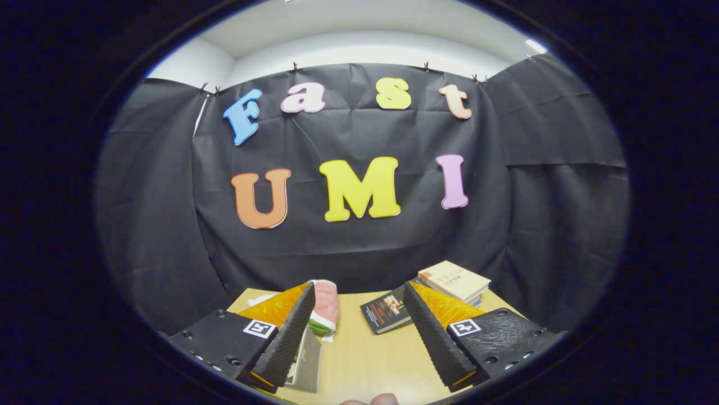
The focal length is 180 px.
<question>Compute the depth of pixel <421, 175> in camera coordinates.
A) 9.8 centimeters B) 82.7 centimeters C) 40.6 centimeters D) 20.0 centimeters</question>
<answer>B)</answer>
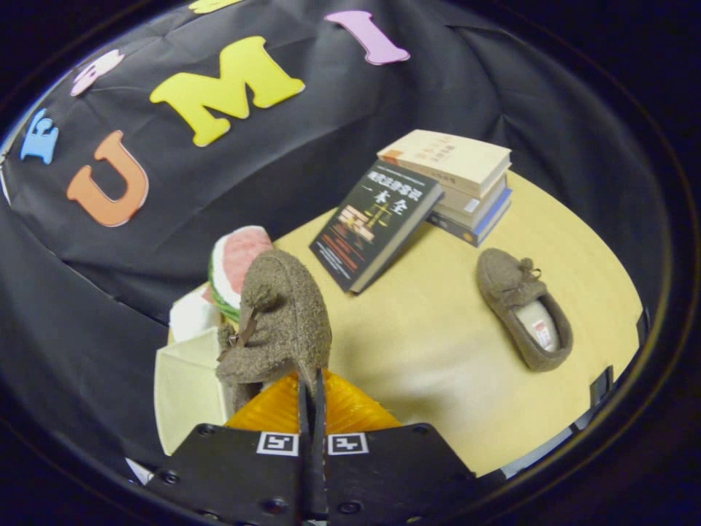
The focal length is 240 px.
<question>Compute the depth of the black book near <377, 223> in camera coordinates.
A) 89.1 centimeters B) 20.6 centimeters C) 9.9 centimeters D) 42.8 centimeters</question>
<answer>D)</answer>
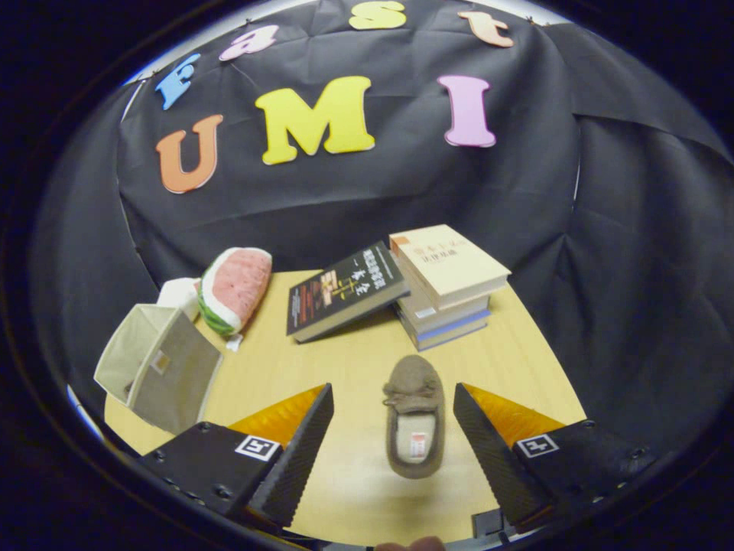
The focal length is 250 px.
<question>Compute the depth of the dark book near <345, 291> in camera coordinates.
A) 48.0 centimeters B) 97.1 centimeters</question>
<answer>A)</answer>
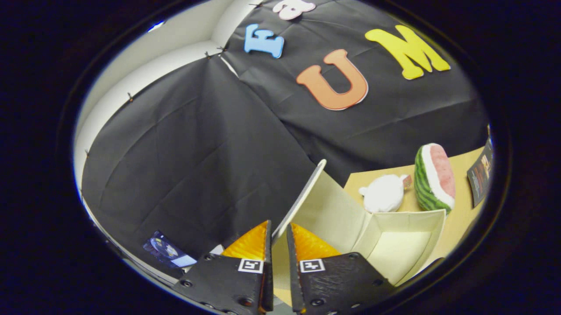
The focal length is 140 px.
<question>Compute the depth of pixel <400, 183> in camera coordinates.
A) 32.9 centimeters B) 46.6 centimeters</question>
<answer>A)</answer>
